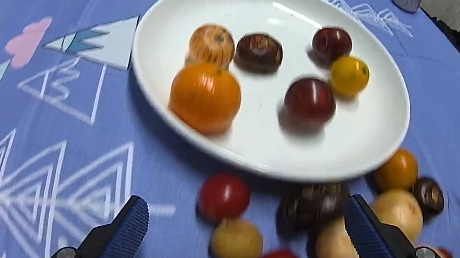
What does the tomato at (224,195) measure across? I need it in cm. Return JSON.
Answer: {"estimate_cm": 2.8}
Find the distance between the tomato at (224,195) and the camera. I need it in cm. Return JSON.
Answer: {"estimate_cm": 15.1}
